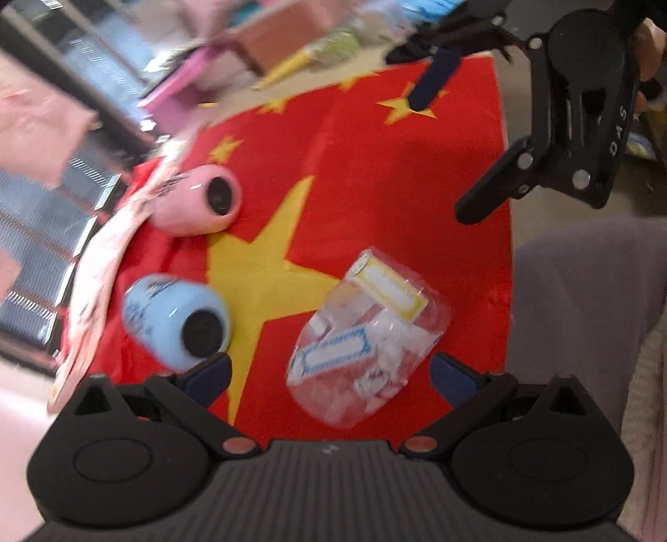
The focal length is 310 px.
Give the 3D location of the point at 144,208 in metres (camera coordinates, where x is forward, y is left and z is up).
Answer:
(0.563, 0.401, 0.151)

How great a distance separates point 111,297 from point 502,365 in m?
0.59

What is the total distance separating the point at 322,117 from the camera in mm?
369

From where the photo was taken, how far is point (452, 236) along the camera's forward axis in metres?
0.21

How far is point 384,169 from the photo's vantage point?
0.890 feet

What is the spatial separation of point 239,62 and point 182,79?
0.14m

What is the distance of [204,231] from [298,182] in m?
0.13

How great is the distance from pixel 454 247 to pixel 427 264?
23mm

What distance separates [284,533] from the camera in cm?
3.6

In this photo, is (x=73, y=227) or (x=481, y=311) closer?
(x=481, y=311)

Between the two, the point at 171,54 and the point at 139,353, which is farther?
the point at 171,54

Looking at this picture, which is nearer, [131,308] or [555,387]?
[555,387]

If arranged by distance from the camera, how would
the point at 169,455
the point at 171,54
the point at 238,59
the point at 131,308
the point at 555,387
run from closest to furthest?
the point at 169,455, the point at 555,387, the point at 131,308, the point at 238,59, the point at 171,54

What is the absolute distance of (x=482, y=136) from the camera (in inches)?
9.08

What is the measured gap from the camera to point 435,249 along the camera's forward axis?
21.4cm

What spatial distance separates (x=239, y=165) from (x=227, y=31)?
0.38m

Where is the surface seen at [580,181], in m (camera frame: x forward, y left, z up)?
(0.075, -0.082, 0.033)

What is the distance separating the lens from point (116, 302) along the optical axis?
0.44 m

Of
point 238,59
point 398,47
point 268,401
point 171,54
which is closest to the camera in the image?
point 268,401

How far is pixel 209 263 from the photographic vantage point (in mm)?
351

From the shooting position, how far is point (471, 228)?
205 mm

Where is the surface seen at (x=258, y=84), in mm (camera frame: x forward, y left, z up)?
(586, 167, 440)

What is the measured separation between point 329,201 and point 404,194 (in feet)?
0.25
